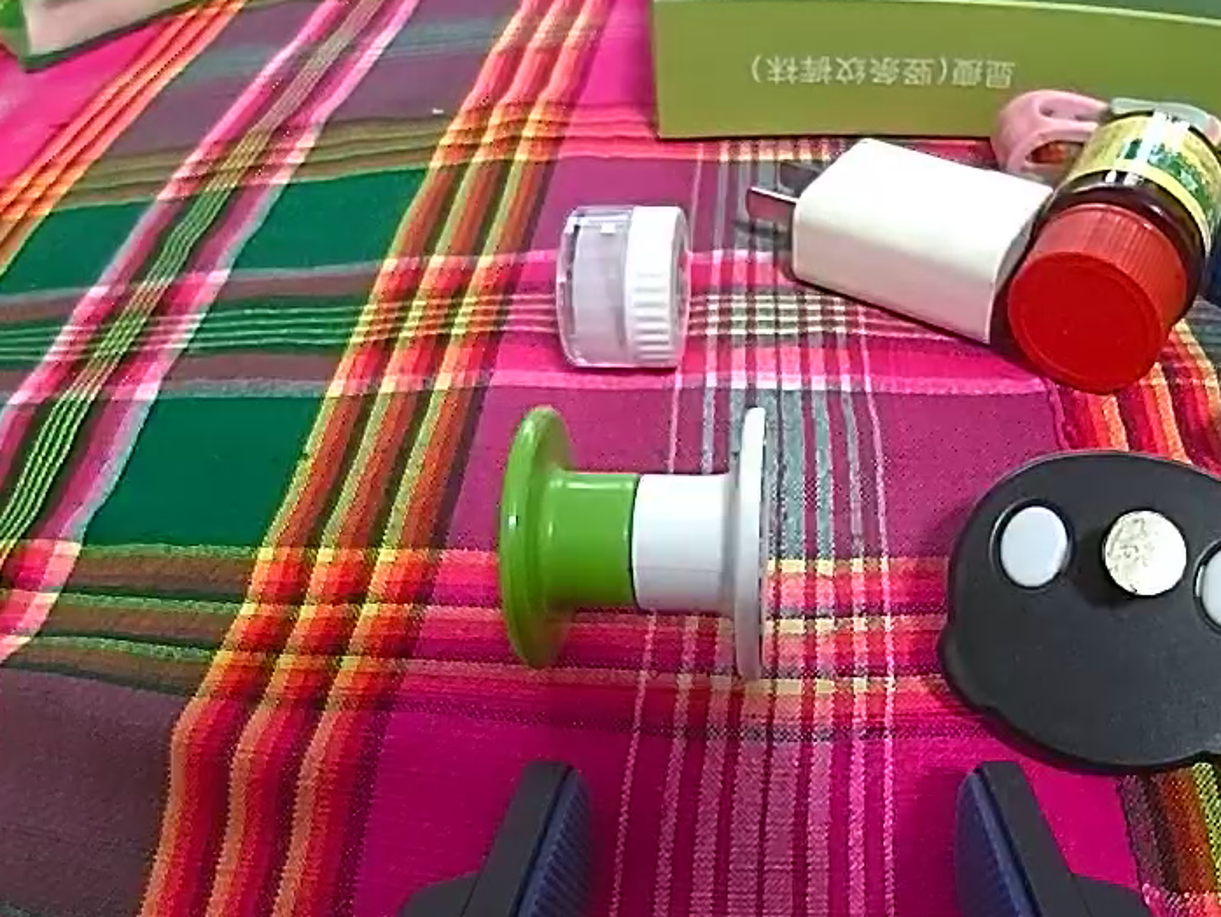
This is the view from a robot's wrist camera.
The breadth of the small white round jar is about 21 mm.
Of the black round disc and the red-capped bottle, the lower depth value goes to the black round disc.
The depth of the white block is 178 mm.
In terms of distance to the camera, between the open green box and the green-and-white stopper the larger belongs to the open green box.
The distance separating the small white round jar near [627, 286] and the open green box near [1055, 72] is roughly 123 mm.
